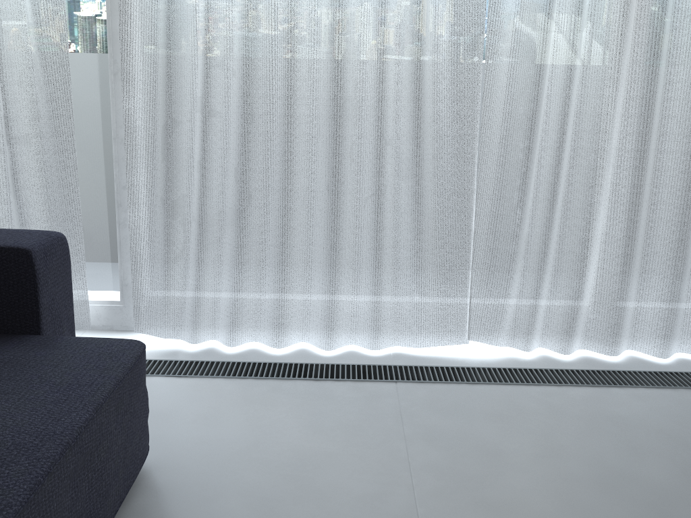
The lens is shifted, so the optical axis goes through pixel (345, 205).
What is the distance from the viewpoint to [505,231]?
6.30 feet

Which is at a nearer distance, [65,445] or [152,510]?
[65,445]

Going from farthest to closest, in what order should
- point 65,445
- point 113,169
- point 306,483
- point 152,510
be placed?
point 113,169
point 306,483
point 152,510
point 65,445

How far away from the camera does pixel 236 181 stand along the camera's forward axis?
1885 mm

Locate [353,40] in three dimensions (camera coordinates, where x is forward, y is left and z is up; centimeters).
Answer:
(183, -3, 51)

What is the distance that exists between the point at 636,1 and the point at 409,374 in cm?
134

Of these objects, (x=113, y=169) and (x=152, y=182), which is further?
(x=113, y=169)

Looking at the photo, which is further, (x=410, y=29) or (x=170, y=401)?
(x=410, y=29)

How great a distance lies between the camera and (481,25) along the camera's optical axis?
1.81m

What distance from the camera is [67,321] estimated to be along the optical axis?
4.87 feet

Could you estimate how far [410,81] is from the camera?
1823 mm

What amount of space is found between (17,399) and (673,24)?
6.57ft

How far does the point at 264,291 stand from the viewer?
199cm

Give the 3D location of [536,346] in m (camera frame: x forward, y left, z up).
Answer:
(2.02, -0.65, -0.48)

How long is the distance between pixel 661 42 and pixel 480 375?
1165mm

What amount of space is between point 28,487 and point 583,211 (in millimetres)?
1654

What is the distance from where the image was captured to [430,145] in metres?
1.88

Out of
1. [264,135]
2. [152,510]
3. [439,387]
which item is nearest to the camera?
[152,510]

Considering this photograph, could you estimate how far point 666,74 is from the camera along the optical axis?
6.15 feet

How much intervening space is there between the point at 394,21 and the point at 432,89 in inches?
9.4

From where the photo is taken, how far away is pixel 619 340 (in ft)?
6.48

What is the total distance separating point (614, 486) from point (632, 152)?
1.01 metres

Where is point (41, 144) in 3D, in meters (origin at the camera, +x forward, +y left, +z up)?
(1.95, 1.00, 0.20)
